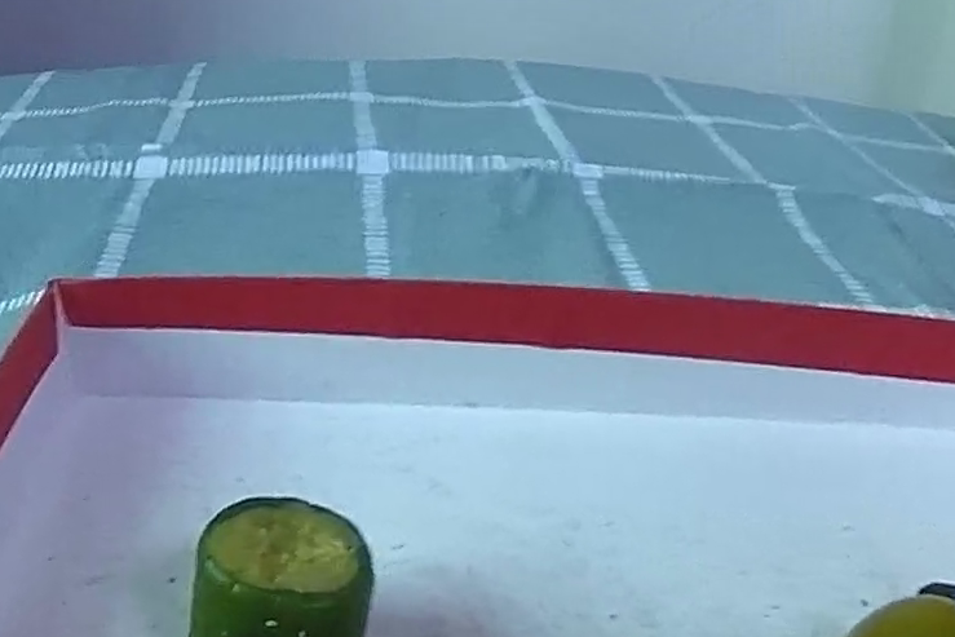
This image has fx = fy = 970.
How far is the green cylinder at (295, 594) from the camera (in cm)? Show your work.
Real size ≈ 3.1 cm
Endpoints: (193, 585), (370, 601)
Size in the image = √((370 − 193)² + (601 − 585)²) = 178 px
Depth = focal length × real size ÷ size in the image = 970 × 3.1 ÷ 178 = 16.9 cm
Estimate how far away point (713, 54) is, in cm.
91.4
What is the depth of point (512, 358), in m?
0.241
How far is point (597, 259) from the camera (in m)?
0.324
